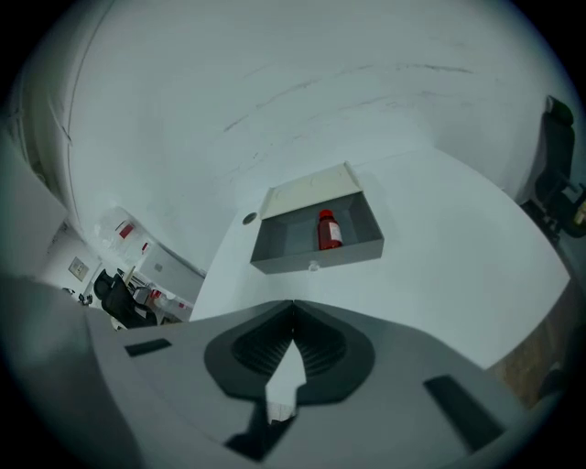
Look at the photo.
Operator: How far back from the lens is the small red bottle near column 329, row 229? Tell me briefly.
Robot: Around 0.240 metres.
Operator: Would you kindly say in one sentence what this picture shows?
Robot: It shows a wide-angle view over a gripper towards a white table, where an open grey box holds a red bottle.
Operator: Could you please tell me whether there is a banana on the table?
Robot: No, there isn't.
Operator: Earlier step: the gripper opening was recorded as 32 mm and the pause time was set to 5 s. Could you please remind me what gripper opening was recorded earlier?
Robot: The recorded gripper opening was 32 mm.
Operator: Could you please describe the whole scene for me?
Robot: An open grey box with a pale lid sits on a white table against a scuffed white wall, and a red bottle with a white label is inside it. A dark grey gripper fills the bottom of the view. Black office chairs can be seen to the left and right in the background.
